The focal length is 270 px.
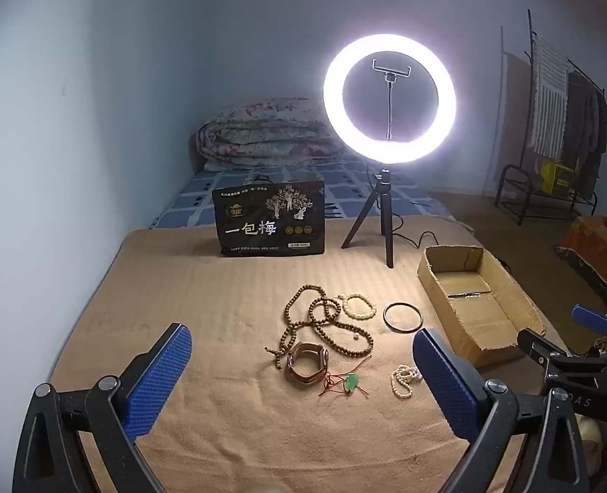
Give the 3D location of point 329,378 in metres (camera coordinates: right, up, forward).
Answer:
(0.036, -0.179, 0.330)

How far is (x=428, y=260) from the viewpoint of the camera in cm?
51.0

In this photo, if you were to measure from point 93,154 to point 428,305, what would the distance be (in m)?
0.786

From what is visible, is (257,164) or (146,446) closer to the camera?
(146,446)

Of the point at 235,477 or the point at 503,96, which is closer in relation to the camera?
the point at 235,477

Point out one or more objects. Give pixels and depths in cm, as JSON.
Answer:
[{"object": "jewelry", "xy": [325, 325], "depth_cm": 42.2}]

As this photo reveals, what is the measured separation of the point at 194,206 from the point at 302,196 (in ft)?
1.618

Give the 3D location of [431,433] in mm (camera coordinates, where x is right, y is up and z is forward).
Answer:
(165, -238, 248)

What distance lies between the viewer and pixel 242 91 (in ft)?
4.517

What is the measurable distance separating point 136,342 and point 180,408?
0.152 meters

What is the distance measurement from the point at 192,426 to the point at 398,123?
607 mm

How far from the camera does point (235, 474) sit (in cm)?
21.4

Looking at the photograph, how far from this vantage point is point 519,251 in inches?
47.68

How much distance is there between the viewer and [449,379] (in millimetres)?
74

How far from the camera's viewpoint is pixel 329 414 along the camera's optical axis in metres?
0.288

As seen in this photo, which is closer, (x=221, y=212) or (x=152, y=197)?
(x=221, y=212)

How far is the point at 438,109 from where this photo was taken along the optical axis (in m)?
0.421

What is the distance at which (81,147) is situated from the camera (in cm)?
39.6
